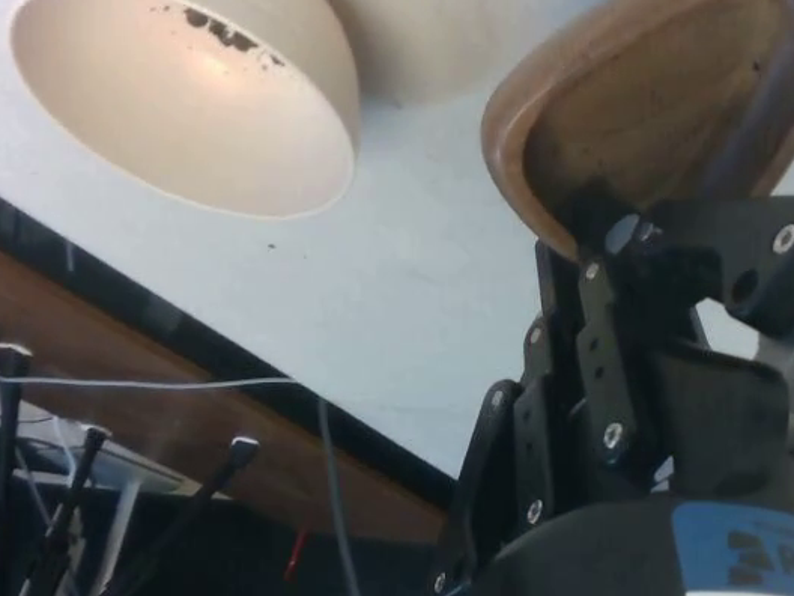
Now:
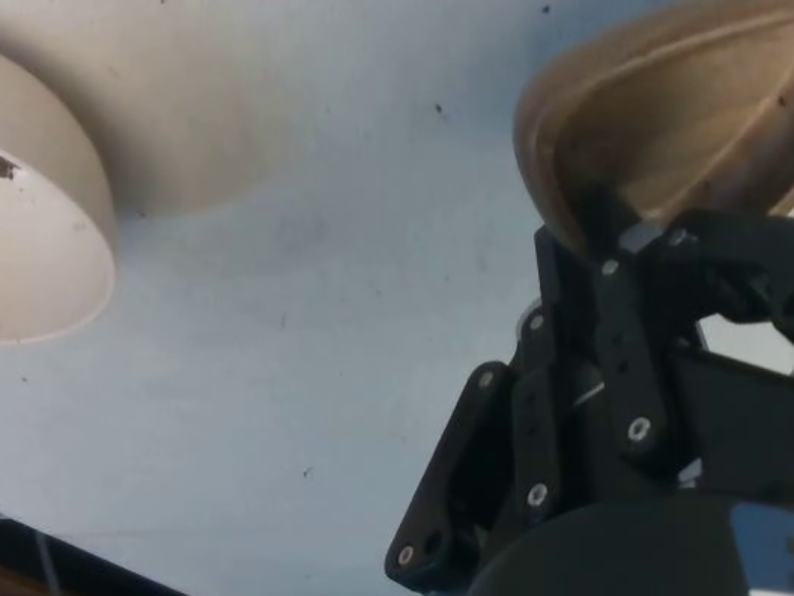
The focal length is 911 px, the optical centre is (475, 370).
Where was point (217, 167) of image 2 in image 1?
[462, 61]
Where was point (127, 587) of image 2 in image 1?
[396, 457]
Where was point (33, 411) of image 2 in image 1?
[310, 287]
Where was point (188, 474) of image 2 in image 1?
[440, 360]
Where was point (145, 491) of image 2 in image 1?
[404, 371]
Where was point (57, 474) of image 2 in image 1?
[331, 347]
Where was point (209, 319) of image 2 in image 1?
[457, 213]
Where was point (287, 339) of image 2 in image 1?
[529, 238]
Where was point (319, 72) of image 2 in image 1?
out of view
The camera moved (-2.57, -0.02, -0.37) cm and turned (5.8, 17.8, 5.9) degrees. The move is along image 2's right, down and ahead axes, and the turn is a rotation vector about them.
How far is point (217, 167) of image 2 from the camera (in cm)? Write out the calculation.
In image 1: (462, 61)
Lens distortion: small
Without the rotation = (462, 61) rotated by (-5.8, -17.8, -5.9) degrees = (144, 164)
Disparity in x = 144 − 217 = -73 px
Pixels from centre = 144 − 475 = -331 px
Depth = (focal length × move right − pixels from centre × move ahead) ÷ disparity = (911 × (-2.57) − (-331) × (-0.37)) ÷ (-73) = (-2341.27 − 122.47) ÷ (-73) = -2463.74 ÷ (-73) = 33.7 cm
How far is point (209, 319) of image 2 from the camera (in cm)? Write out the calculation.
In image 1: (457, 213)
Lens distortion: small
Without the rotation = (457, 213) rotated by (-5.8, -17.8, -5.9) degrees = (152, 319)
Disparity in x = 152 − 209 = -57 px
Pixels from centre = 152 − 475 = -323 px
Depth = (focal length × move right − pixels from centre × move ahead) ÷ disparity = (911 × (-2.57) − (-323) × (-0.37)) ÷ (-57) = (-2341.27 − 119.51) ÷ (-57) = -2460.78 ÷ (-57) = 43.2 cm
